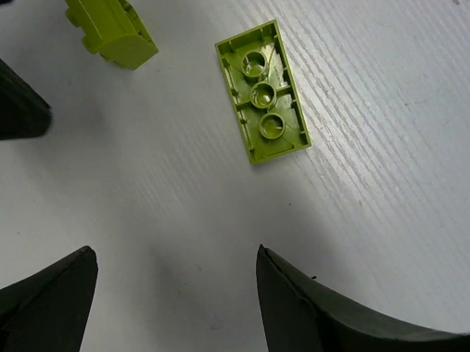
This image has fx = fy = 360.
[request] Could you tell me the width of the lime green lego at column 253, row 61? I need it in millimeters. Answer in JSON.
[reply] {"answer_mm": 32}
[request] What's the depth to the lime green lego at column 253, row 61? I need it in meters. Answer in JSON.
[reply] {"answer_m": 0.188}
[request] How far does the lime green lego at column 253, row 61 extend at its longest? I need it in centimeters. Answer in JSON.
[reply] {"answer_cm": 6.3}
